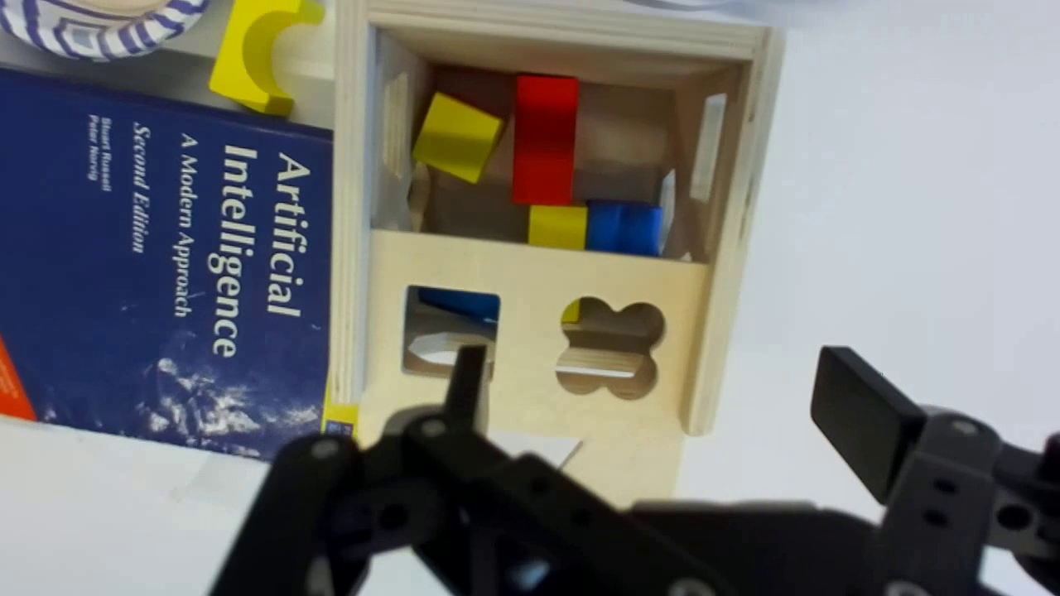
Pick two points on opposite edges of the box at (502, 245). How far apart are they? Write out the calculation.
Real size ~ 14.1 cm
Endpoints: (334, 227), (741, 271)
Size in the image = sqrt((741 - 334)**2 + (271 - 227)**2) = 409 px
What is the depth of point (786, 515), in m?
0.096
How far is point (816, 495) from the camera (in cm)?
36.8
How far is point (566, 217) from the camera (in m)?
0.273
